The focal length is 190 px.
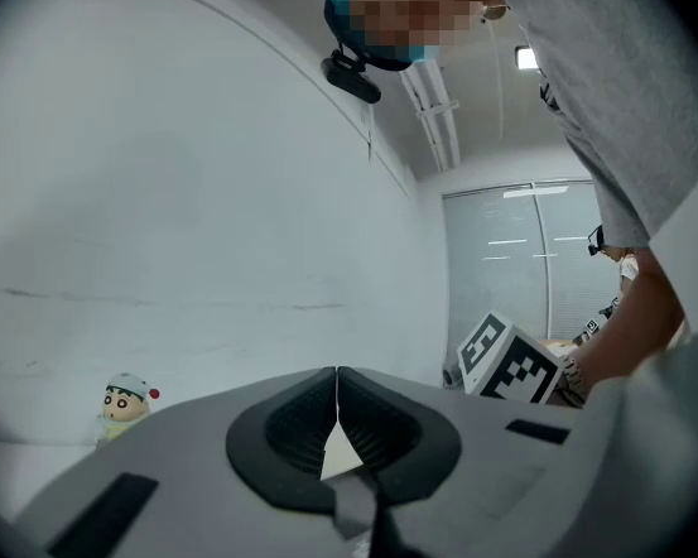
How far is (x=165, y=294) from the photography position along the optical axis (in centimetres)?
30.3

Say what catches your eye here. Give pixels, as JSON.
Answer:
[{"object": "figurine", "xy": [126, 404]}]

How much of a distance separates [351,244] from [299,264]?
341 mm

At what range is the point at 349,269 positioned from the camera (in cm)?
87.4

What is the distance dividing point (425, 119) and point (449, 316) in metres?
1.904

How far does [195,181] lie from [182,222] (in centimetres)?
11.0

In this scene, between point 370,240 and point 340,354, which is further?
point 370,240

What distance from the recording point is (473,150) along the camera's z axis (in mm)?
1805

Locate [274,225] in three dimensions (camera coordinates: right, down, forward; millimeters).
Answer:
(-227, -166, 545)

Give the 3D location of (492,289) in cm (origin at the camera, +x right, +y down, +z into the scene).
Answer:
(143.4, 10.8, 166.7)

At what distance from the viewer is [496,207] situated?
1.694m

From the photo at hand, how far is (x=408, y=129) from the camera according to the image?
2113 millimetres

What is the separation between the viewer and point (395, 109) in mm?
1781

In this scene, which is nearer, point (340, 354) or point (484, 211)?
point (340, 354)

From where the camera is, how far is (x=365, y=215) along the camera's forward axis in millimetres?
1017

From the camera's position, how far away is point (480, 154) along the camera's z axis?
1768mm

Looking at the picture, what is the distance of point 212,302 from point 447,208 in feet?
7.611

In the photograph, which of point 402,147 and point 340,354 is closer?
point 340,354
